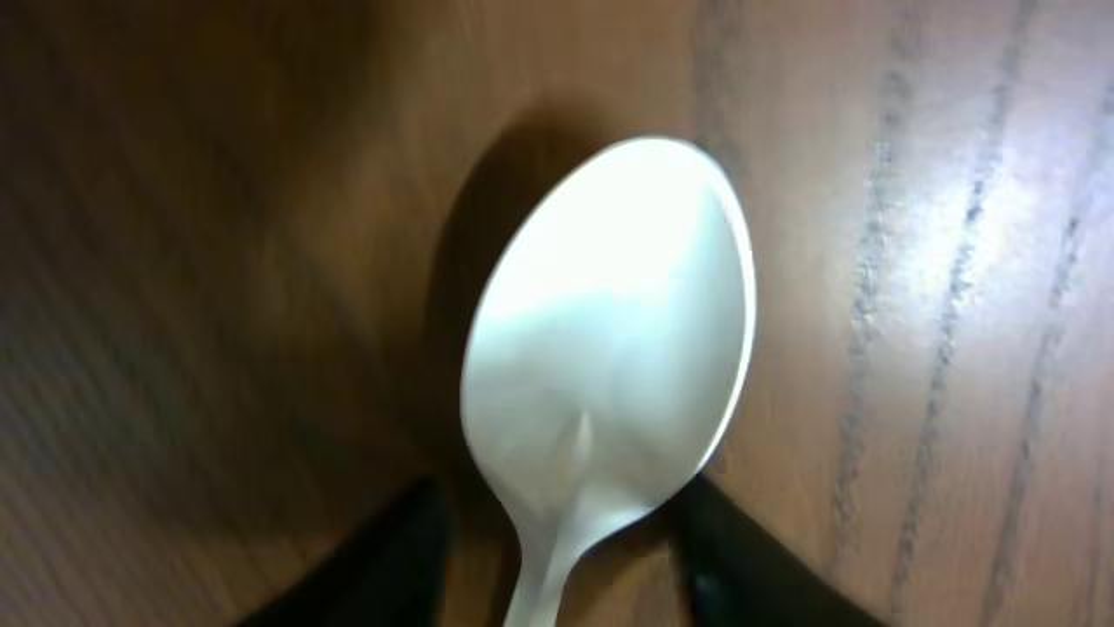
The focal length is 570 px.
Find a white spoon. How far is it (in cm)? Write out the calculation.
Location: (610, 349)
Endpoints: (465, 347), (728, 422)
Apparent size = sqrt((728 - 465)^2 + (422 - 347)^2) = 273 px
Real size ≈ 3.9 cm
Distance = focal length * real size / apparent size = 570 * 3.9 / 273 = 8.1 cm
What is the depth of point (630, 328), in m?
0.079
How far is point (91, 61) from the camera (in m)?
0.077
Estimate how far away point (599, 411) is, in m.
0.083
